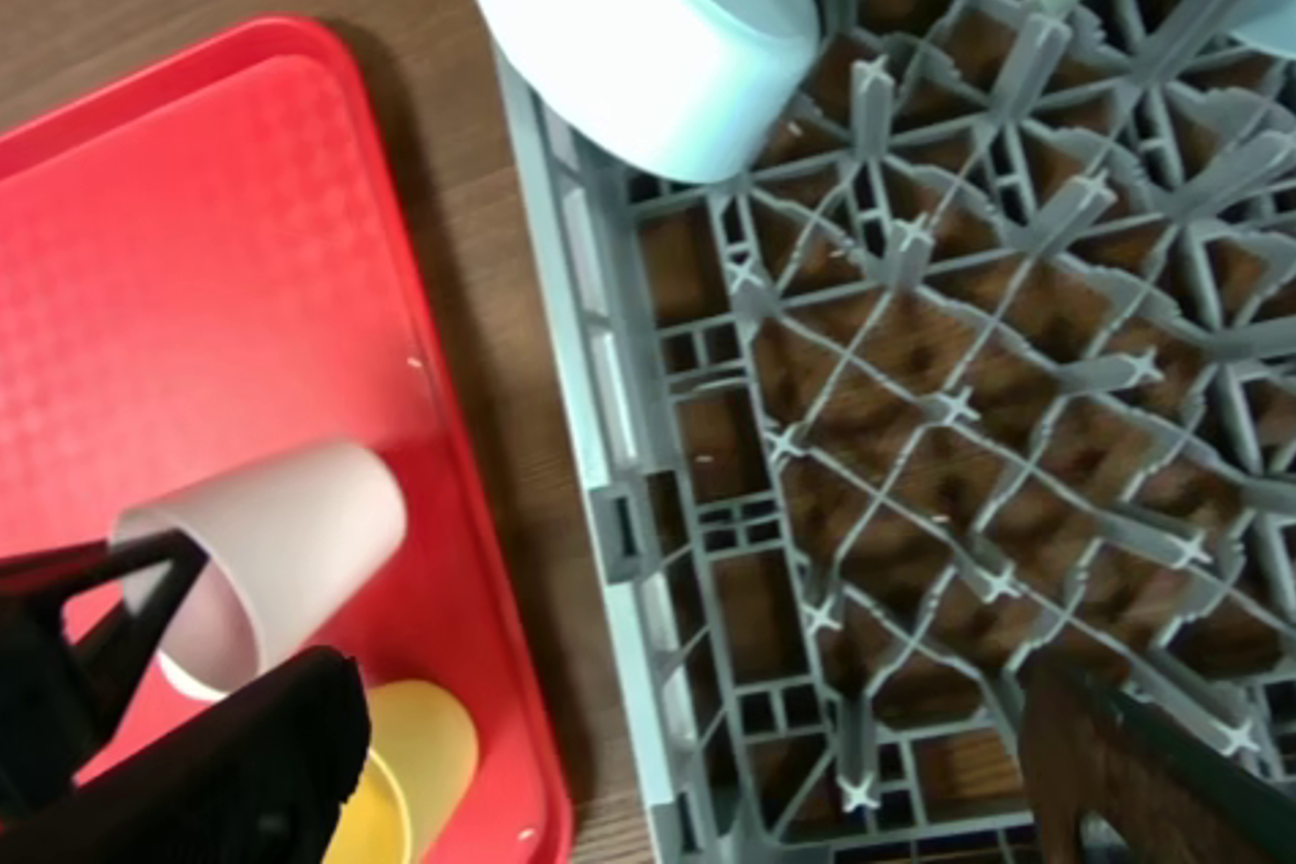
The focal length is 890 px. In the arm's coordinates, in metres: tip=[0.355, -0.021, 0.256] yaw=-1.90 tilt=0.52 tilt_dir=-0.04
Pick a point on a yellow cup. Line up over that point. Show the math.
Yellow cup: pixel (422, 764)
Where the gripper would land: (794, 506)
Gap right in the picture ≈ -0.133 m
Gap up in the picture ≈ -0.093 m
Picture right, in the arm's axes = (cos(yaw), sin(yaw)) = (cos(-1.90), sin(-1.90)) = (-0.323, -0.946)
Picture up, in the arm's axes = (-sin(yaw), cos(yaw)) = (0.946, -0.323)
Move = gap right × picture right + gap up × picture up = -0.133 × (-0.323, -0.946) + (-0.093) × (0.946, -0.323) = (-0.045, 0.156) m
Goal = tip + move = (0.355, -0.021) + (-0.045, 0.156) = (0.310, 0.135) m
Distance to move = √((-0.045)² + 0.156²) = 0.162 m
Already lined up (within 0.02 m)? 0.162 ≥ 0.02, so no
